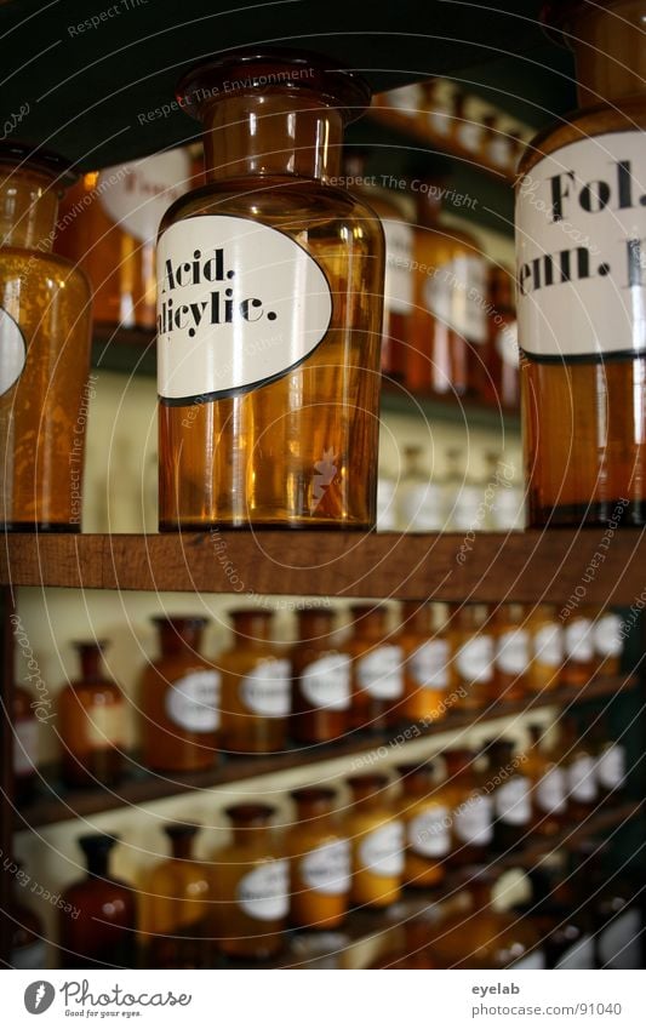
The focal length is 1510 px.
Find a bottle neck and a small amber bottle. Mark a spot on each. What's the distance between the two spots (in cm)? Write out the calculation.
Bottle neck: pixel (272, 137), depth ≈ 60.1 cm
Small amber bottle: pixel (269, 306), depth ≈ 56.9 cm
Gap in the image plane ≈ 7.2 cm
Depth gap = 60.1 - 56.9 = 3.2 cm
Straight-line distance = √(gap in the image plane² + depth gap²) = √(7.2² + 3.2²) = 7.9 cm
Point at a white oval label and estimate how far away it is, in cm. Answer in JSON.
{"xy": [234, 307], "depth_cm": 57.0}
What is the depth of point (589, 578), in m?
0.498
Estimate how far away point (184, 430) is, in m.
0.594
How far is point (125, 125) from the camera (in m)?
0.703
